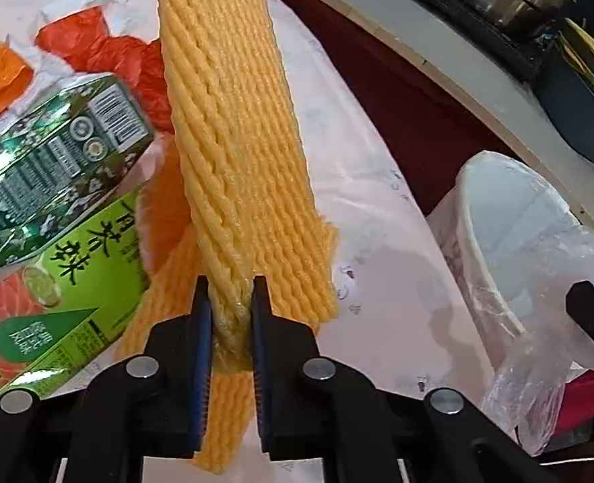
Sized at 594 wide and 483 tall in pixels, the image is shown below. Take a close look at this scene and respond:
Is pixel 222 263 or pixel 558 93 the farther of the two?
pixel 558 93

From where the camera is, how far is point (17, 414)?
0.192 feet

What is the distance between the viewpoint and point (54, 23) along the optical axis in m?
0.217

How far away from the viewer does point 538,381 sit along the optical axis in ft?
0.576

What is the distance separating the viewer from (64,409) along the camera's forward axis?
6.9 cm

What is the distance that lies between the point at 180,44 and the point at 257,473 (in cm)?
19.1

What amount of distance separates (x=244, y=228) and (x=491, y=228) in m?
0.470

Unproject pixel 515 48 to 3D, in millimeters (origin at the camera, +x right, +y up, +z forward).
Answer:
(367, 289, 551)

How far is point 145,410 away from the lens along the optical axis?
0.070 m

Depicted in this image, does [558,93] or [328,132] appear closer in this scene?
[328,132]

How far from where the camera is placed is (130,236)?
19.4cm

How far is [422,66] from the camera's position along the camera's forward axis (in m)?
0.456

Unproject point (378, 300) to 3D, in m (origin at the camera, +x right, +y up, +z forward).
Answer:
(0.054, -0.039, 0.267)

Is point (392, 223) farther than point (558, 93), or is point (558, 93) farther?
point (558, 93)

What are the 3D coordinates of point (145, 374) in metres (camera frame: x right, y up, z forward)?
(-0.028, -0.027, 0.074)

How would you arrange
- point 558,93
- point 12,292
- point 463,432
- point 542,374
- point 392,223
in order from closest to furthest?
point 463,432 → point 12,292 → point 542,374 → point 392,223 → point 558,93

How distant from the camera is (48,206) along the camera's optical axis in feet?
0.581

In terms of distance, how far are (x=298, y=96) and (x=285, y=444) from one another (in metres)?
0.325

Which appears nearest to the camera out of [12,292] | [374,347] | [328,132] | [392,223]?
[12,292]

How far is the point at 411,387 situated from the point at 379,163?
18.4 centimetres

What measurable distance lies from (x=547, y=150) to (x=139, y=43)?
1.645 feet

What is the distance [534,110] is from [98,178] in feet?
2.008

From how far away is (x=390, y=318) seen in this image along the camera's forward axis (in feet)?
0.865
